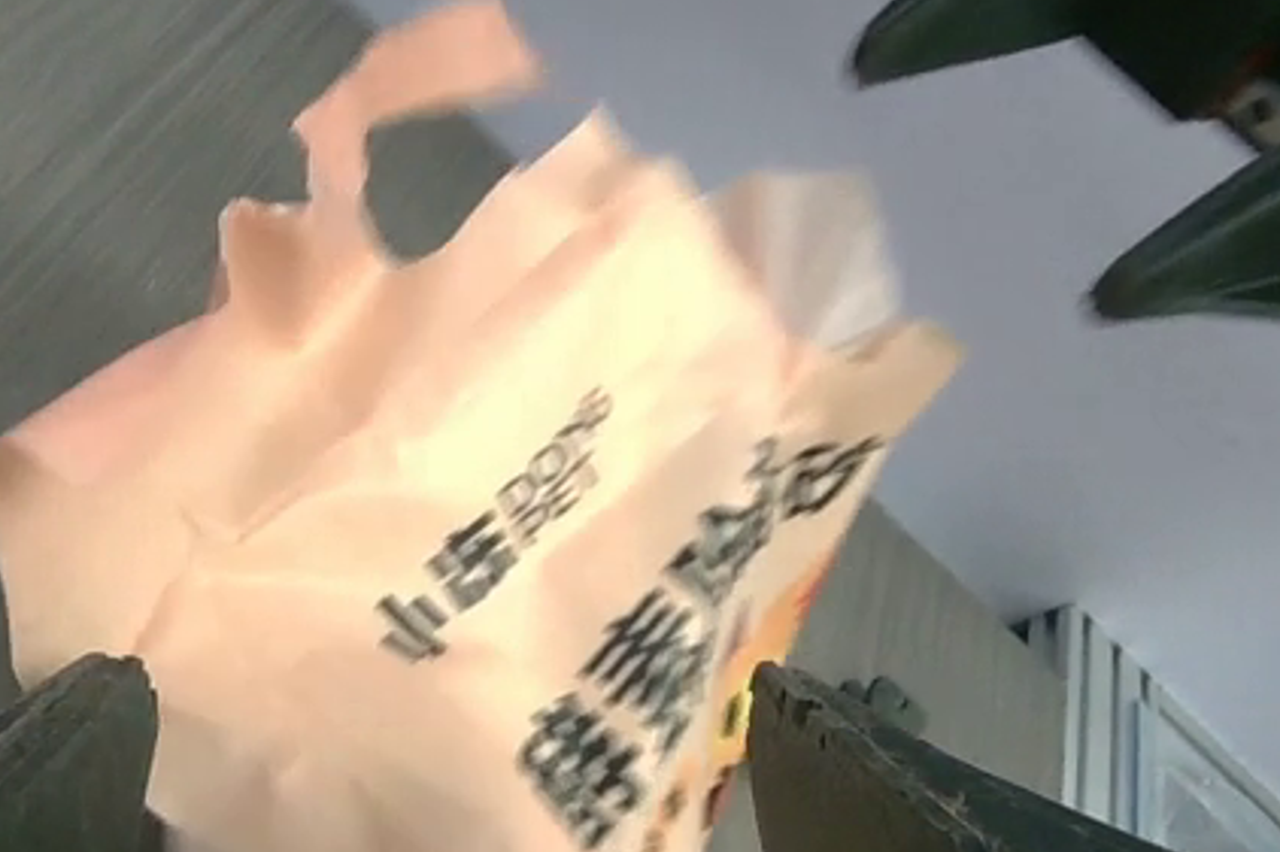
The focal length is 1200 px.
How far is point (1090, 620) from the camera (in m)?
0.713
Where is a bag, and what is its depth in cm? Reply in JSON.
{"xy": [453, 532], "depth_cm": 21.0}
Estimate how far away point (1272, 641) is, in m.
0.682
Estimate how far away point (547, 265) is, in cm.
22.5
